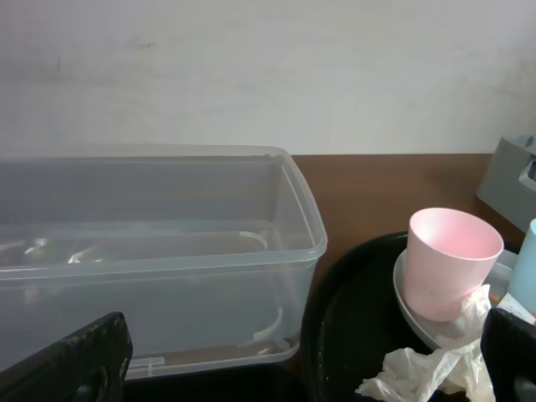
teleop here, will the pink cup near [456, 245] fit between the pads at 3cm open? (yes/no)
No.
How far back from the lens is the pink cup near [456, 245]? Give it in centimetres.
34.1cm.
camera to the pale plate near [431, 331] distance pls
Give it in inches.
12.5in.
